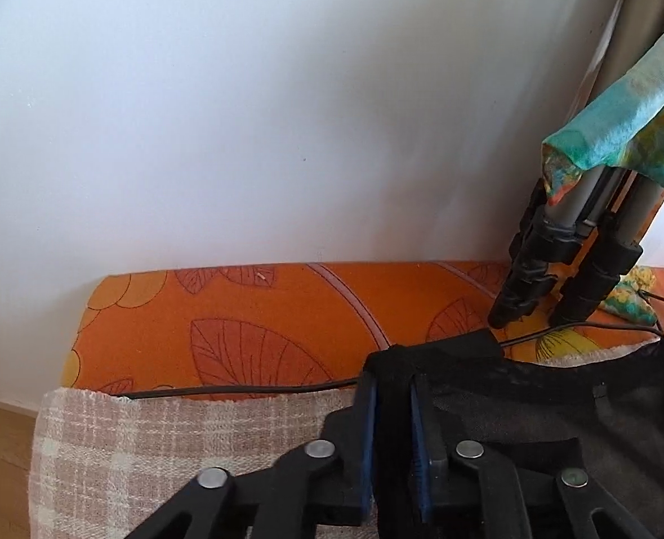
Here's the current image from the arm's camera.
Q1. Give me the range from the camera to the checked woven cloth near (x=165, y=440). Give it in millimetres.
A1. around 131 millimetres

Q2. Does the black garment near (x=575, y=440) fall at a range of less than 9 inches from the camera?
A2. yes

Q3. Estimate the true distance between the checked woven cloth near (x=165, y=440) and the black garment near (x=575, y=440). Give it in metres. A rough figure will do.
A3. around 0.19 metres

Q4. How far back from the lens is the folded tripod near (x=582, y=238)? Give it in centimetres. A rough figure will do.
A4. around 14 centimetres

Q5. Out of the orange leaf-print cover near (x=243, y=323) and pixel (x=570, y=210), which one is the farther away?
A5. the orange leaf-print cover near (x=243, y=323)

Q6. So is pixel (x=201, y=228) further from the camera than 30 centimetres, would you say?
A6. no

